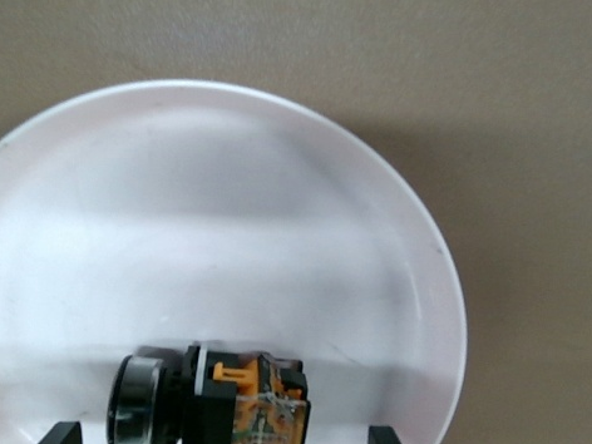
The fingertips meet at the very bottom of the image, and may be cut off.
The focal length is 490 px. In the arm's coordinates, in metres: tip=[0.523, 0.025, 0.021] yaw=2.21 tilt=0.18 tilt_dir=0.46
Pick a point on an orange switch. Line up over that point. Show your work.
Orange switch: at (215, 412)
Where the gripper would land: (229, 437)
Error right in the image ≈ -0.004 m
Error up in the image ≈ 0.009 m
Image right, in the arm's axes = (cos(yaw), sin(yaw)) = (cos(2.21), sin(2.21)) = (-0.597, 0.803)
Image up, in the arm's axes = (-sin(yaw), cos(yaw)) = (-0.803, -0.597)
Move = error right * image right + error up * image up = -0.004 * (-0.597, 0.803) + 0.009 * (-0.803, -0.597) = (-0.005, -0.009) m
Goal = tip + move = (0.523, 0.025) + (-0.005, -0.009) = (0.518, 0.016) m
Distance to move = sqrt((-0.005)^2 + (-0.009)^2) = 0.010 m
Lined up to begin with (within 0.02 m)? 0.010 < 0.02, so yes
